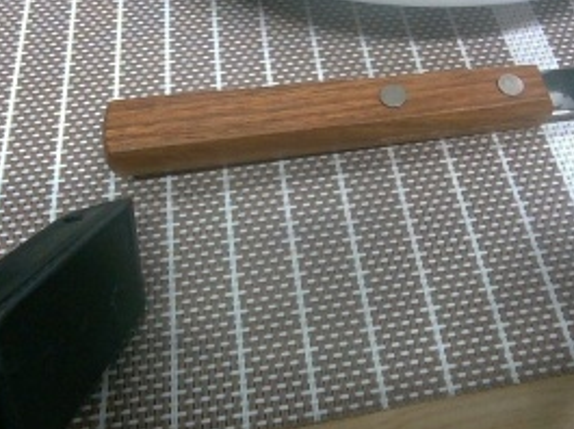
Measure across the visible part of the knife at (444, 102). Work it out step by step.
Physical span ~ 1.4 cm
Edges: (441, 72), (448, 135)
Span in pixels = sqrt((448 - 441)**2 + (135 - 72)**2) = 63 px
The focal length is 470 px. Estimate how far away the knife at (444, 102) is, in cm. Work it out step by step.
Depth = focal length * physical span / span in pixels = 470 * 1.4 / 63 = 10.4 cm
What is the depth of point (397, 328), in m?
0.09
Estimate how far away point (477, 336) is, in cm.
9.1
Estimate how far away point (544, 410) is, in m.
0.09
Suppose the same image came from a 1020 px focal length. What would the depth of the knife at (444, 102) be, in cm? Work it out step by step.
Depth = focal length * physical span / span in pixels = 1020 * 1.4 / 63 = 22.7 cm
